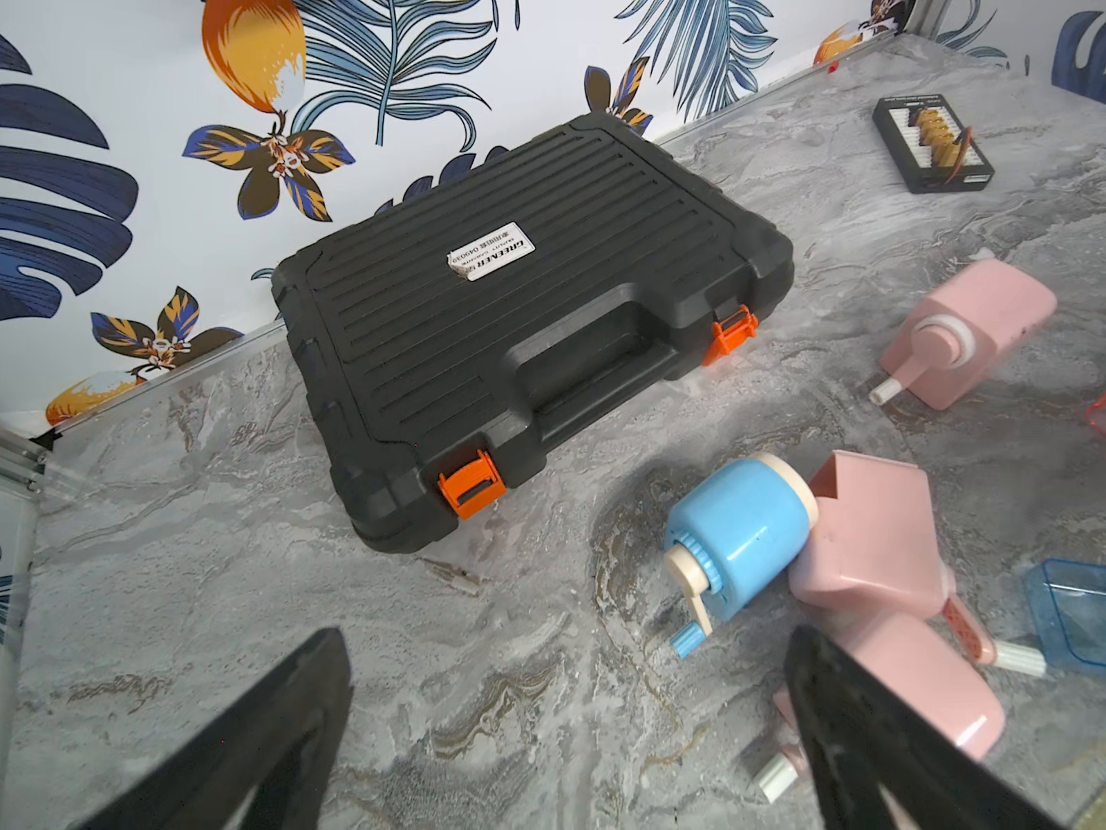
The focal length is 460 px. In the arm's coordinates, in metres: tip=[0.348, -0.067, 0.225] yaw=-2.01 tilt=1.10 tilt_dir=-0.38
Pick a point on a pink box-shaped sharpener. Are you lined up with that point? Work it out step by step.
Pink box-shaped sharpener: at (986, 309)
Where the gripper would land if lowered straight down: (613, 719)
Offset right in the image ≈ 0.251 m
Offset up in the image ≈ 0.197 m
Image right, in the arm's axes = (cos(yaw), sin(yaw)) = (cos(-2.01), sin(-2.01)) = (-0.425, -0.905)
Image up, in the arm's axes = (-sin(yaw), cos(yaw)) = (0.905, -0.425)
Move = offset right × image right + offset up × image up = 0.251 × (-0.425, -0.905) + 0.197 × (0.905, -0.425) = (0.072, -0.311) m
New position = tip + move = (0.348, -0.067) + (0.072, -0.311) = (0.420, -0.378) m
Distance to move = √(0.072² + (-0.311)²) = 0.319 m
Lined up (within 0.02 m)? 0.319 ≥ 0.02, so no
